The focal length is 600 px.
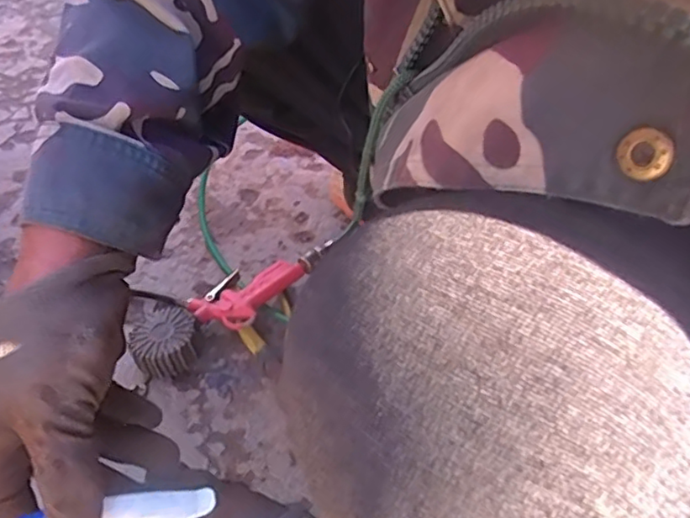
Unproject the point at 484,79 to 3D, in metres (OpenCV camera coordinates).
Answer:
(0.040, -0.052, 0.171)

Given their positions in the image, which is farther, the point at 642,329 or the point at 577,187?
the point at 577,187

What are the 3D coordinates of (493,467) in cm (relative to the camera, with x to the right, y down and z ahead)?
(3.3, 4.6, 13.1)

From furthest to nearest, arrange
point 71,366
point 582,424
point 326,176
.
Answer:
point 326,176
point 71,366
point 582,424

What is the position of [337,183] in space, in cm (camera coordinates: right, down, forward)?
(-1.0, -10.0, 79.4)

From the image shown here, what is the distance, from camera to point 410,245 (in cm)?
15.3

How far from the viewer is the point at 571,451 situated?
0.421 ft

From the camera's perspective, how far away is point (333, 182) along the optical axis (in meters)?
0.799

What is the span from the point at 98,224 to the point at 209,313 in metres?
0.352

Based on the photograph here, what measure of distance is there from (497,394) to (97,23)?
0.302 m

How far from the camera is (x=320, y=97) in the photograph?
568 mm

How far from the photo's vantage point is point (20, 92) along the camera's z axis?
1054mm

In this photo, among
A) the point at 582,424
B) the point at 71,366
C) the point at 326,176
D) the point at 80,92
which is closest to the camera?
the point at 582,424

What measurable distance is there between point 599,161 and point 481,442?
0.267 ft

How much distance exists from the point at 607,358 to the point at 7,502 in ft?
0.990

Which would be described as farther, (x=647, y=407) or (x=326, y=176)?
(x=326, y=176)

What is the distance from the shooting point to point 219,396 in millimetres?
600

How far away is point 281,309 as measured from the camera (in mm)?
667

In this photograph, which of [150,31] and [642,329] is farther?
[150,31]

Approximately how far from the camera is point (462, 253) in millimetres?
146

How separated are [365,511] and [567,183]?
0.335ft

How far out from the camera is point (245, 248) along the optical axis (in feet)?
2.465

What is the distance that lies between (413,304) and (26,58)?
4.094 ft
